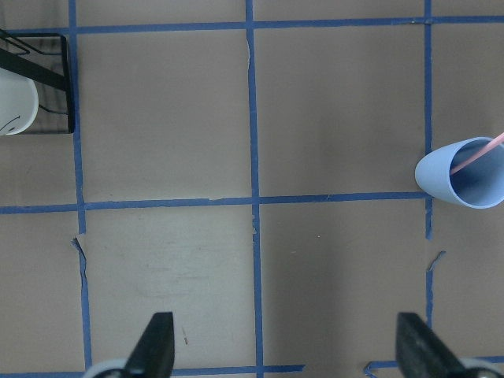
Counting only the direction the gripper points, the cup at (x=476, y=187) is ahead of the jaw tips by 30.0 centimetres.
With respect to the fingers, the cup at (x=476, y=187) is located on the right.
